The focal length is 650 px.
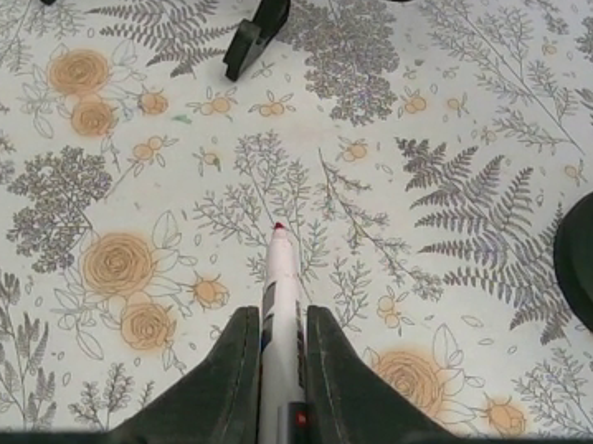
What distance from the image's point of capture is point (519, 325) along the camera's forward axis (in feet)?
1.195

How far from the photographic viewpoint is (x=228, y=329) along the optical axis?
127mm

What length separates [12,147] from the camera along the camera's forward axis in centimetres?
39.9

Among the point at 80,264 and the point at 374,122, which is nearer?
the point at 80,264

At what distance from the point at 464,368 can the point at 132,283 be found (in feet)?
0.618

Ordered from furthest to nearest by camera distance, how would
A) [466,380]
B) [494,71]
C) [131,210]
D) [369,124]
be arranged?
1. [494,71]
2. [369,124]
3. [131,210]
4. [466,380]

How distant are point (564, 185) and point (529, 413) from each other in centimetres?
15.3

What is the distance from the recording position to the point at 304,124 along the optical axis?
16.67 inches

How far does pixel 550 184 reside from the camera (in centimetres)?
41.4

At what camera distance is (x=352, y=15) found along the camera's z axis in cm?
47.5

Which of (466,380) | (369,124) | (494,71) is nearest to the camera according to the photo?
(466,380)

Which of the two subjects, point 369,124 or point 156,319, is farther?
point 369,124

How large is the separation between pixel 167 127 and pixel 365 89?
0.442 ft

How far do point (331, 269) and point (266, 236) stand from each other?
0.139 feet

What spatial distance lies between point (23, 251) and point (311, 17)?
25.6 cm

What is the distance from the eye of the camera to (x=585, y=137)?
43.5 cm

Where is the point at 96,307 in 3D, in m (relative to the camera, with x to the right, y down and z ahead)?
(-0.109, 0.047, 0.352)

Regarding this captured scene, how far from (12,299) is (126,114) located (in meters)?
0.137

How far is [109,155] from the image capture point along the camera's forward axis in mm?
401

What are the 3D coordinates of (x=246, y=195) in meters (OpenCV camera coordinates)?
(-0.030, -0.016, 0.394)

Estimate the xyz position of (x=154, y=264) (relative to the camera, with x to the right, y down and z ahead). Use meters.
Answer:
(-0.081, 0.024, 0.367)

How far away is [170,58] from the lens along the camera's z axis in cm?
44.3

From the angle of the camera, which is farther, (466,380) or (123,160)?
(123,160)
